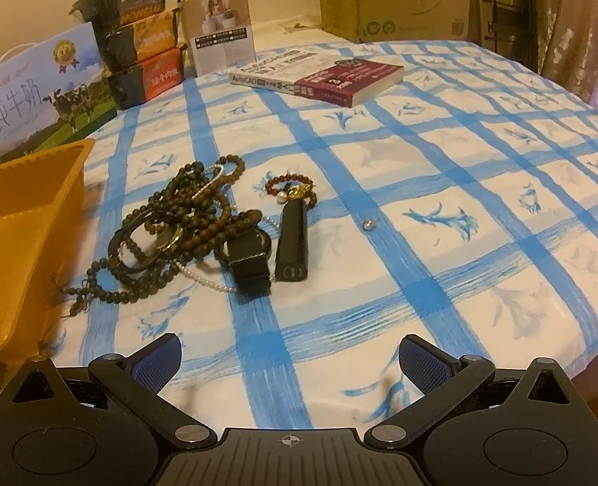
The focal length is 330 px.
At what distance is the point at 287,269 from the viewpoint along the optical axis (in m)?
0.23

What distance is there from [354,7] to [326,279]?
82.0cm

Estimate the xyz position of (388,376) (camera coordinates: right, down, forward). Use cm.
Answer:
(5.2, 7.7, 17.8)

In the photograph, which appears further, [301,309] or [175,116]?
[175,116]

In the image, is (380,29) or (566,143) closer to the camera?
(566,143)

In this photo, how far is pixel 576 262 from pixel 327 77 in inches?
17.29

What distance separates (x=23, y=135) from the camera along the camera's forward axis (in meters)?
0.37

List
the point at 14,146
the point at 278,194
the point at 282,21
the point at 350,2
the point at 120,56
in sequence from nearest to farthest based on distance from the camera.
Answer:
1. the point at 278,194
2. the point at 14,146
3. the point at 120,56
4. the point at 350,2
5. the point at 282,21

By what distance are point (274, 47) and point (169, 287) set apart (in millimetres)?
781

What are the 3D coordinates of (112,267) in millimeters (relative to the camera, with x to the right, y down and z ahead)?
(-159, 20, 252)

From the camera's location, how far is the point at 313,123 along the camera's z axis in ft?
1.34

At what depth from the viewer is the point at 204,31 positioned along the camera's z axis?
1.863 ft

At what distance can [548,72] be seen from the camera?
1238 millimetres

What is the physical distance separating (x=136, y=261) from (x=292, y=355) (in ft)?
0.53

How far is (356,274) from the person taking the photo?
234 millimetres

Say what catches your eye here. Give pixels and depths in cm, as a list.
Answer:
- gold charm (299, 191): 30.0 cm
- tiny silver stud (367, 223): 27.1 cm
- black rectangular tube (292, 238): 24.6 cm
- black watch (247, 256): 21.2 cm

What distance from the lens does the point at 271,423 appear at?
0.16 m

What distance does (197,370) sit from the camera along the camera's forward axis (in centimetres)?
18.7
